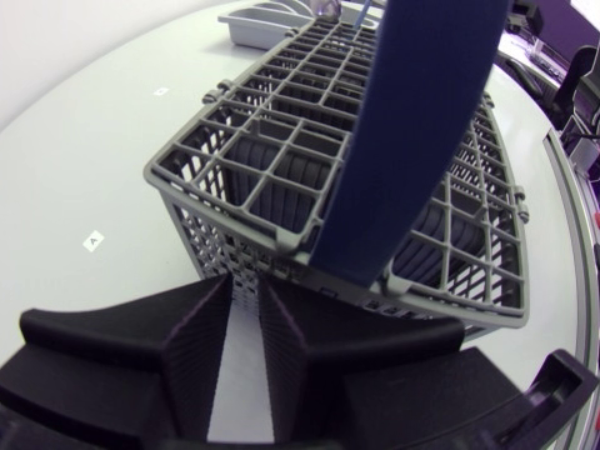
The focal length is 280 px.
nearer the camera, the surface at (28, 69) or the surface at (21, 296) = surface at (21, 296)
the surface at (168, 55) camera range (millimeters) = 384
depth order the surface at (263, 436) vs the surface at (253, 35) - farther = surface at (253, 35)
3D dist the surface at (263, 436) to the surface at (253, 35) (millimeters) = 499
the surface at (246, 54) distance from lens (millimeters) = 394
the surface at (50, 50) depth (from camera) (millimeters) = 285
